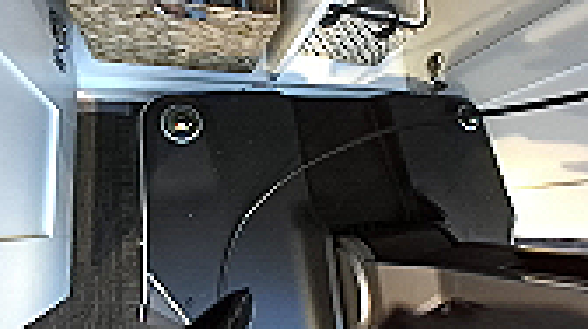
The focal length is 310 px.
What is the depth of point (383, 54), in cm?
76.1
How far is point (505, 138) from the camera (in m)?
0.640
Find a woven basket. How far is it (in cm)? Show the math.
Position in the image: (134, 36)
Edge pixels: (83, 27), (264, 43)
Apparent span = √((264 − 83)² + (43 − 27)²) = 182 px
Actual span ≈ 28.5 cm
Depth = focal length × actual span / apparent span = 310 × 28.5 / 182 = 48.5 cm
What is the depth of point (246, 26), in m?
0.510
